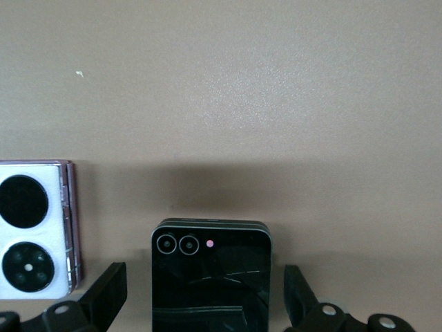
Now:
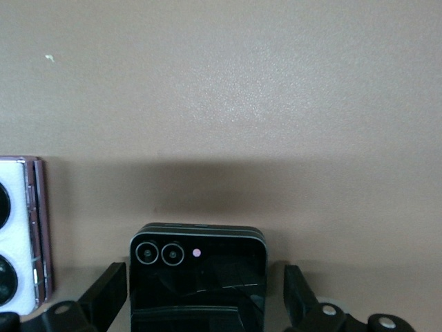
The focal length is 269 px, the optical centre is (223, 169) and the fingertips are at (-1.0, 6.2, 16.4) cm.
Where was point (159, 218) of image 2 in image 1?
[175, 214]
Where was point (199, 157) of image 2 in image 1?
[210, 159]
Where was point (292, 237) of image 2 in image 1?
[294, 230]
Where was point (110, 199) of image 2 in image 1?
[132, 197]
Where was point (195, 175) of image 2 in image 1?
[207, 175]
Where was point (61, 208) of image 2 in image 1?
[89, 205]
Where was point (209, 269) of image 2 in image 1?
[221, 258]
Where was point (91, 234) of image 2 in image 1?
[116, 228]
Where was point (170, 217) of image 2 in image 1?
[186, 213]
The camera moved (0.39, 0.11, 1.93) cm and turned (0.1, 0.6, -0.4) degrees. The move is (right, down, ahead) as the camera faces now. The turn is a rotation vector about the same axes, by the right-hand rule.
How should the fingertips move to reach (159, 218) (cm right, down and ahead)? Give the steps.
Same point in image 1: (175, 214)
Lens distortion: small
With the camera's turn undone = (175, 214) rotated by (-0.1, -0.6, 0.4) degrees = (172, 214)
Disparity in x = 172 - 159 = 13 px
Pixels from centre = 172 - 223 = -51 px
Depth = (focal length * move right - pixels from centre * move ahead) / disparity = (269 * 0.39 - (-51) * 1.93) / 13 = (104.91 - (-98.43)) / 13 = 203.34 / 13 = 15.6 cm
Right of the camera = (x - centre x) * depth / focal length = (159 - 223) * 15.6 / 269 = -3.7 cm
Down from the camera = (y - centre y) * depth / focal length = (218 - 169) * 15.6 / 269 = 2.8 cm
From the fingertips = (right, down, depth) - fingertips = (-3.7, 2.8, 15.6) - (-1.0, 6.2, 16.4) = (-2.7, -3.4, -0.8) cm
Between the fingers? no
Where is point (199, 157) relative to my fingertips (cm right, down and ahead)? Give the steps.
Same point in image 1: (210, 159)
Lens distortion: small
With the camera's turn undone = (210, 159) rotated by (-0.1, -0.6, 0.4) degrees = (207, 159)
Disparity in x = 207 - 199 = 8 px, too small to triangulate
Depth by eye ≈ 14.5 cm
Right of the camera = (x - centre x) * depth / focal length = (199 - 223) * 14.5 / 269 = -1.3 cm
Down from the camera = (y - centre y) * depth / focal length = (157 - 169) * 14.5 / 269 = -0.6 cm
From the fingertips = (right, down, depth) - fingertips = (-1.3, -0.6, 14.5) - (-1.0, 6.2, 16.4) = (-0.3, -6.8, -1.9) cm
Between the fingers? no
